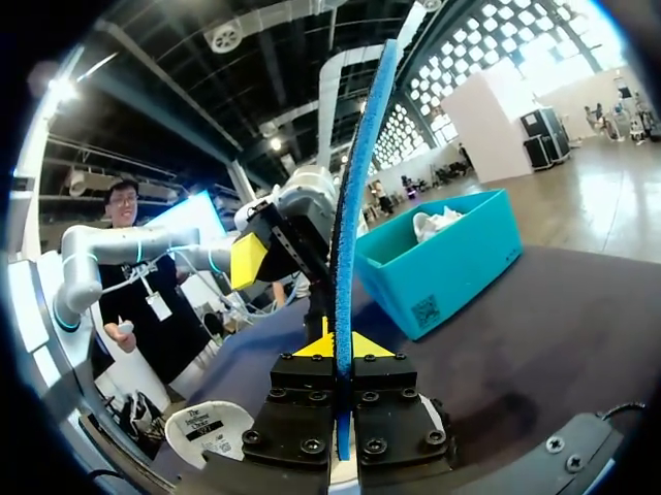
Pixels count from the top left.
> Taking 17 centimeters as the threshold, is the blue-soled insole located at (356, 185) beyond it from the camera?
no
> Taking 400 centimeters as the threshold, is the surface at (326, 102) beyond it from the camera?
yes
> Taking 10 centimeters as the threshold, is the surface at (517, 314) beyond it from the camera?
yes
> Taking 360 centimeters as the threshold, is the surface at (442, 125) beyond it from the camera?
yes
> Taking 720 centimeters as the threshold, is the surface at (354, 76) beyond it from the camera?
no
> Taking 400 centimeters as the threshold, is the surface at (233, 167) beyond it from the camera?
yes
